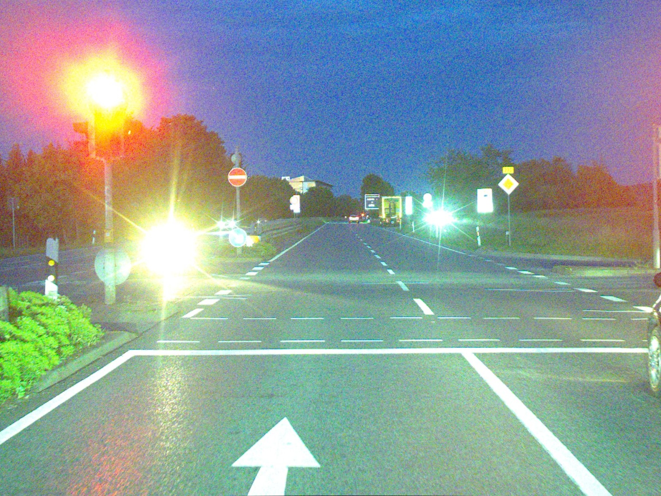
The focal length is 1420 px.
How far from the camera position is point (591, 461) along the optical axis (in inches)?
341

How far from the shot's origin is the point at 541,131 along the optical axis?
55971 mm

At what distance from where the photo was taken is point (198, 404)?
36.4 feet

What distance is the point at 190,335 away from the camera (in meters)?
17.4

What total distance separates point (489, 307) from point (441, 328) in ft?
15.6

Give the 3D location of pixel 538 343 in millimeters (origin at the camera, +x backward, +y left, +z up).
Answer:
(-16415, -2408, -1098)

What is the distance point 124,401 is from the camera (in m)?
11.3

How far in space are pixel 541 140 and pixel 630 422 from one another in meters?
46.3

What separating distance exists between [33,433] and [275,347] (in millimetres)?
6382

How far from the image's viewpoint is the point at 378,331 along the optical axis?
17948mm

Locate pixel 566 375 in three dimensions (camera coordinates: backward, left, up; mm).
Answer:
(-13214, -2205, -1184)

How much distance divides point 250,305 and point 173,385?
1113 centimetres

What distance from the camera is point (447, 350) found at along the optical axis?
15404 mm

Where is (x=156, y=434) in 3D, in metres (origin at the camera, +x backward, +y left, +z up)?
(-9.59, 1.18, -1.25)

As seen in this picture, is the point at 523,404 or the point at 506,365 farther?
the point at 506,365

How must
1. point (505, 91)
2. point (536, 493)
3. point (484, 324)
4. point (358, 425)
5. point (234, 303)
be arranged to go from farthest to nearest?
1. point (505, 91)
2. point (234, 303)
3. point (484, 324)
4. point (358, 425)
5. point (536, 493)

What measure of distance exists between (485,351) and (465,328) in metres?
3.15

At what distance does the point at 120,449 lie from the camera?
9021mm

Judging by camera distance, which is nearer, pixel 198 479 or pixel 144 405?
pixel 198 479

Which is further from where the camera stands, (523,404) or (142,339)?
(142,339)

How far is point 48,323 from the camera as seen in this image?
13118 millimetres

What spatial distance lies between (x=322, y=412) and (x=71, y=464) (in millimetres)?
2647

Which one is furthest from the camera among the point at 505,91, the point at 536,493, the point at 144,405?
the point at 505,91
